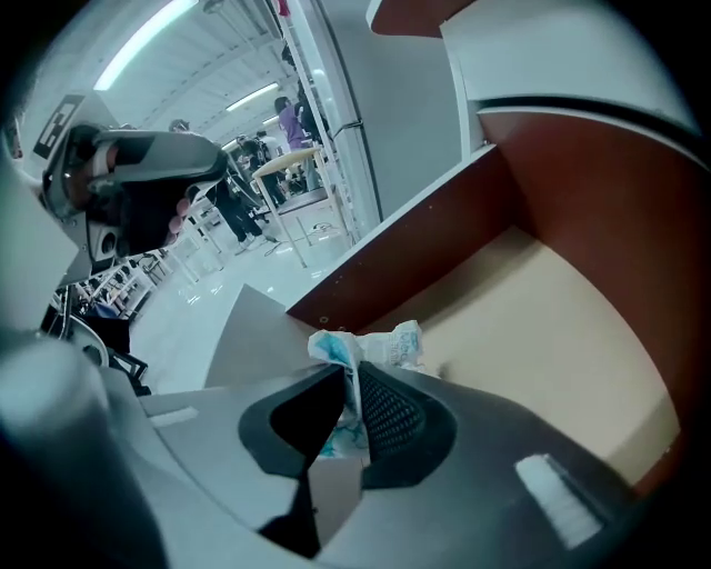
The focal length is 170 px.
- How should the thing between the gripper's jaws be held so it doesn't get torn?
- Grip it gently, without yanking.
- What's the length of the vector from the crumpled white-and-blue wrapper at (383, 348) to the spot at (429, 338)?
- 2.9in
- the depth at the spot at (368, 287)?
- 7.1in
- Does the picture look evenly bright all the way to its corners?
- No, the corners fade to black around the round fisheye view.
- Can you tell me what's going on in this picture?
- A gripper holds a crumpled white-and-blue item beside a reddish-brown compartment with a beige base, with people and tables in a brightly lit room behind.
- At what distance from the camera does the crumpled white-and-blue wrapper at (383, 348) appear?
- 4.6in
